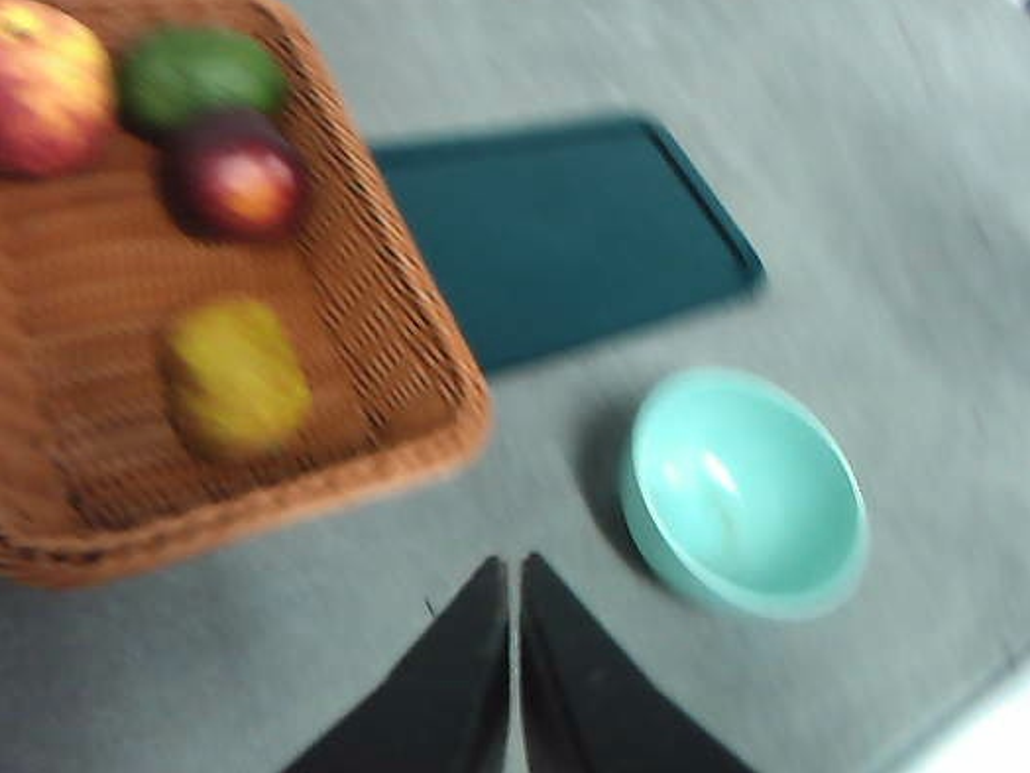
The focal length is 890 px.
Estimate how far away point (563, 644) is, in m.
0.10
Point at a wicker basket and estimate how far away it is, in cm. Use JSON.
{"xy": [44, 286], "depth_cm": 39.7}
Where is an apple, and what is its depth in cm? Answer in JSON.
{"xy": [18, 69], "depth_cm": 37.5}
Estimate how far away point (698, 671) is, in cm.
42.0
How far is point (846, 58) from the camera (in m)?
0.78
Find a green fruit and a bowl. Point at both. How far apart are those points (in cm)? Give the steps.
Green fruit: at (179, 75), depth: about 42.6 cm
Bowl: at (743, 502), depth: about 47.5 cm
Difference across the image: about 35.1 cm
Depth difference = 47.5 - 42.6 = 4.9 cm
Total distance = sqrt(difference across the image^2 + depth difference^2) = sqrt(35.1^2 + 4.9^2) = 35.4 cm
